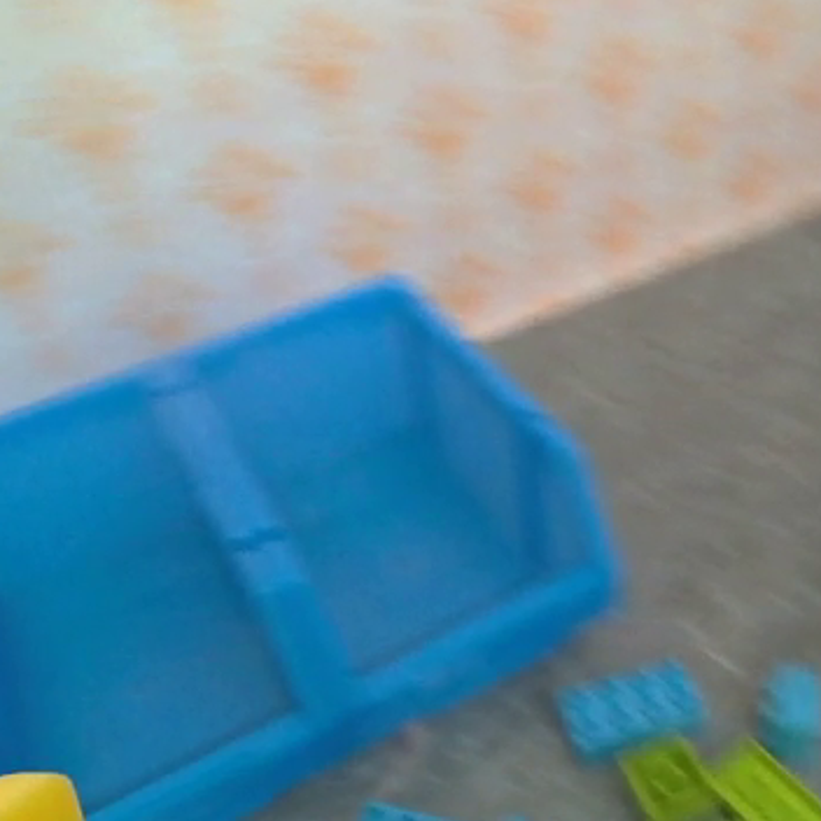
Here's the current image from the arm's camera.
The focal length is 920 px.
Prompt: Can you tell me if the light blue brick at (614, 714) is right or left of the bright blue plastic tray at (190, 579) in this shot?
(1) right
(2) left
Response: 1

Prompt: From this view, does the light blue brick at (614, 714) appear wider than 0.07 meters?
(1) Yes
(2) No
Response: 2

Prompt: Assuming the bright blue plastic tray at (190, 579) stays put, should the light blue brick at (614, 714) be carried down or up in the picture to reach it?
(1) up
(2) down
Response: 1

